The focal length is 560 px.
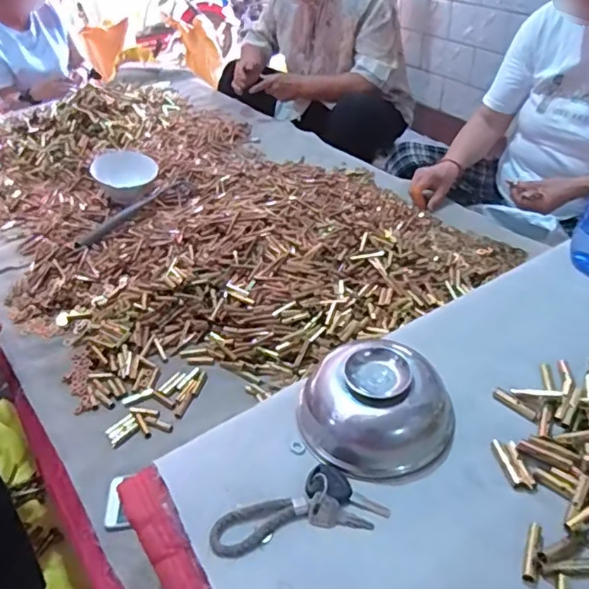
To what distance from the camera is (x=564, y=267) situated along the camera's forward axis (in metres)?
0.68

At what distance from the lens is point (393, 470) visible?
48.0 centimetres

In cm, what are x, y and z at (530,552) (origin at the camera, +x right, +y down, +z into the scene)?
(17.4, 19.0, 41.3)

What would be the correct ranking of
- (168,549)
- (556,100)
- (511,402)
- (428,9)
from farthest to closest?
(428,9), (556,100), (511,402), (168,549)

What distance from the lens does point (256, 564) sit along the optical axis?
41.6 cm

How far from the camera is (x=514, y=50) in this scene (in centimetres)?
123.8

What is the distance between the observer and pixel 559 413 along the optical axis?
510 millimetres

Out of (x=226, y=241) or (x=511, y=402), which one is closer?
(x=511, y=402)

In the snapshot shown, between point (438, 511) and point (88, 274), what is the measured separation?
0.81 meters

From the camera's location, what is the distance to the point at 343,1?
5.362 feet

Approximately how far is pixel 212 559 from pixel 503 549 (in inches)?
8.56

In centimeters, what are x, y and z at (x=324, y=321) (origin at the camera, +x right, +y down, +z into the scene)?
(4.5, 4.1, 84.3)

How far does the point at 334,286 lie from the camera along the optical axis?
0.92 metres

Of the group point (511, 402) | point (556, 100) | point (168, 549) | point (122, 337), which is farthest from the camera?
point (556, 100)

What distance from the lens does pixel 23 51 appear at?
2027 mm

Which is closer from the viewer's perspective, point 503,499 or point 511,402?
point 503,499

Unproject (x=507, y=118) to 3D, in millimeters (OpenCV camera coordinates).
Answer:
(499, -412, 1305)

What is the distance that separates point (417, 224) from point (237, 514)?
2.581ft

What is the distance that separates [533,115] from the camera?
47.99 inches

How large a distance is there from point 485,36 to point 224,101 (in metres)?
0.89

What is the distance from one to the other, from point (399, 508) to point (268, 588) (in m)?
0.12

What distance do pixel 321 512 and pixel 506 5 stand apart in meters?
1.82

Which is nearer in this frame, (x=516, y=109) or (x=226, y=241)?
(x=226, y=241)
